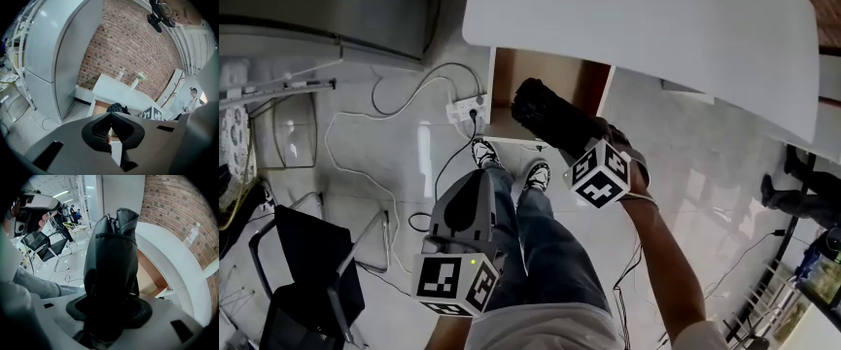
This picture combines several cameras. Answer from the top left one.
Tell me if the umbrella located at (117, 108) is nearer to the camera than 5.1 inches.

No.

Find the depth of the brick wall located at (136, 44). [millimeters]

About 638 millimeters from the camera.

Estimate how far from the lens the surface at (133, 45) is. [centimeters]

It's roughly 64.5 centimeters from the lens.

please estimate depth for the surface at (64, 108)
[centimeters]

The depth is 54.0 centimeters.

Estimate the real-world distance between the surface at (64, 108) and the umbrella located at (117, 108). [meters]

0.753 meters or so.

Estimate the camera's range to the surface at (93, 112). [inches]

About 16.9 inches from the camera.

